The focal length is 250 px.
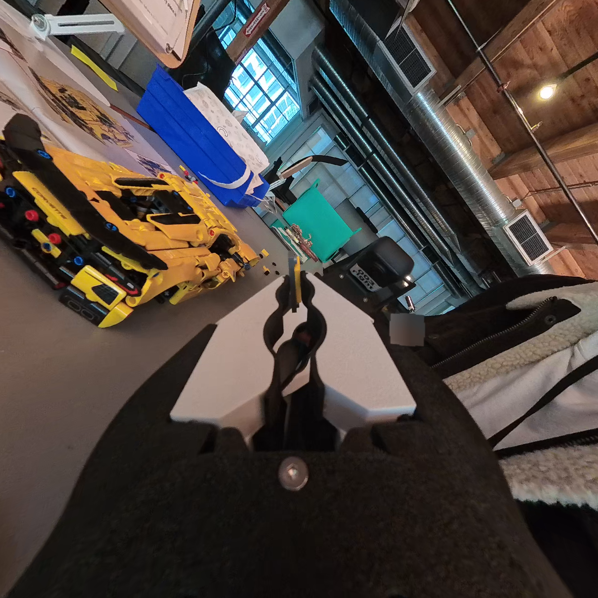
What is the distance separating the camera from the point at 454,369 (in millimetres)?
322

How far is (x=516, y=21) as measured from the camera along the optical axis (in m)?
2.051

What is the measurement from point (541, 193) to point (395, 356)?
492.6 centimetres

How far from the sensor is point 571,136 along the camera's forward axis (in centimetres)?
256.4

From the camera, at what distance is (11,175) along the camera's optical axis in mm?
133

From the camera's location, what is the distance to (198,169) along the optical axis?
565 mm

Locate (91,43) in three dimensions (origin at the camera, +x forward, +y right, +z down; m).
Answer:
(3.180, -2.627, -3.243)

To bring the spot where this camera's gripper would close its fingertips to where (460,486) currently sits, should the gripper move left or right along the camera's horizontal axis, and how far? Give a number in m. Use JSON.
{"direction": "right", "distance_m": 0.033}

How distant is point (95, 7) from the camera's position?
2.415 meters

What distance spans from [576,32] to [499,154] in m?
1.584

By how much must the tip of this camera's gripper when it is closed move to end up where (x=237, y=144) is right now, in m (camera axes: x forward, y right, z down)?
(0.507, -0.161, -0.392)

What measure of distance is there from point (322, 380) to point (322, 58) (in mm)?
6563

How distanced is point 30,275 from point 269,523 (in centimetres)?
18.4

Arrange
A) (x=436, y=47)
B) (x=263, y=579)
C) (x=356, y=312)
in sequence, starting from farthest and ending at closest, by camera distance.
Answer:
1. (x=436, y=47)
2. (x=356, y=312)
3. (x=263, y=579)

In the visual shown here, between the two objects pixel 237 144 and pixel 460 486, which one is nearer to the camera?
pixel 460 486

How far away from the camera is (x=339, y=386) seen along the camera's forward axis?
7.2 centimetres

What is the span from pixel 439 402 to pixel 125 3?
51.6 cm

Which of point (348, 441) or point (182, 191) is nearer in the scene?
point (348, 441)

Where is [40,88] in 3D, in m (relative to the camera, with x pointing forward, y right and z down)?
(0.244, -0.252, -0.205)

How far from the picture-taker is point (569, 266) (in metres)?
3.639

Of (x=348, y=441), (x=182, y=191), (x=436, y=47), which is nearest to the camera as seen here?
(x=348, y=441)

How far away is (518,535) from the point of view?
45mm

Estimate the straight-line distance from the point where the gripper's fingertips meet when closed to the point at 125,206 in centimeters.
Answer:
12.3

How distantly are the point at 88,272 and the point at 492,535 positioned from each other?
0.598 ft

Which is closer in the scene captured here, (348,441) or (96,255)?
(348,441)

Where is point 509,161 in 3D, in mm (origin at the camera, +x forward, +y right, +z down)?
(3317, 2777, -1818)

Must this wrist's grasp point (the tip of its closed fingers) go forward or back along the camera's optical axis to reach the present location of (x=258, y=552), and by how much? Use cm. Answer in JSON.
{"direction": "back", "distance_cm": 11.2}
